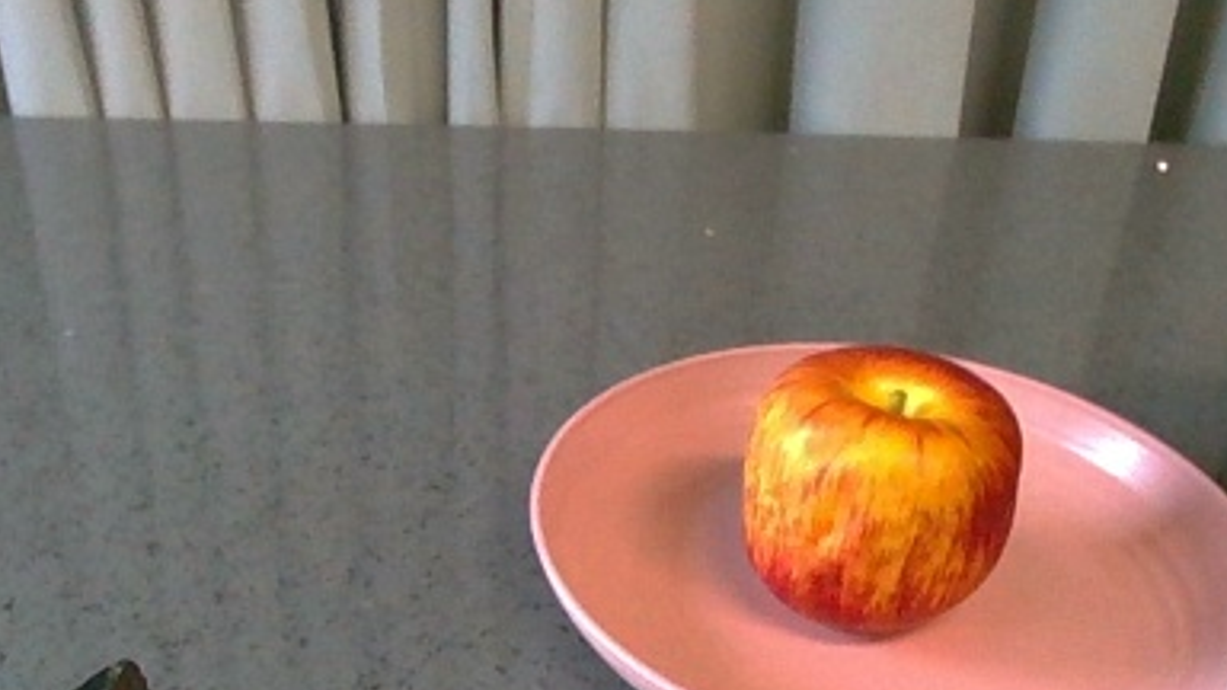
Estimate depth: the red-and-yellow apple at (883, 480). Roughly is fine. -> The red-and-yellow apple at (883, 480) appears at a camera distance of 30 centimeters.
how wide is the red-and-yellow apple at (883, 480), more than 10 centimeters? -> No
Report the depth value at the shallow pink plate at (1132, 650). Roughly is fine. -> From the lens, the shallow pink plate at (1132, 650) is about 33 centimeters away.
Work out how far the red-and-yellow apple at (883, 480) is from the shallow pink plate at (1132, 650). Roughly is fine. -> In the real scene, the red-and-yellow apple at (883, 480) and the shallow pink plate at (1132, 650) are separated by 9 centimeters, point to point.
